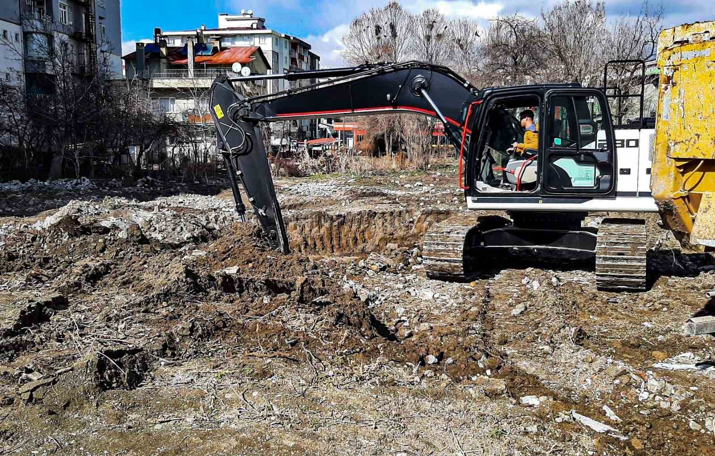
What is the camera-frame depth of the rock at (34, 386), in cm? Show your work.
Edge pixels: (23, 400), (51, 376)
True size across the line of sight ≈ 26.2 cm
Size in the image = sqrt((51 - 23)^2 + (400 - 376)^2) = 37 px
Focal length ≈ 630 px
Distance from the camera = focal length * true size / size in the image = 630 * 26.2 / 37 = 446.1 cm
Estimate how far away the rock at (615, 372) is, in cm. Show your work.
Edge pixels: (606, 374), (626, 367)
True size across the line of sight ≈ 16.8 cm
Size in the image = sqrt((626 - 606)^2 + (374 - 367)^2) = 21 px
Distance from the camera = focal length * true size / size in the image = 630 * 16.8 / 21 = 504.0 cm
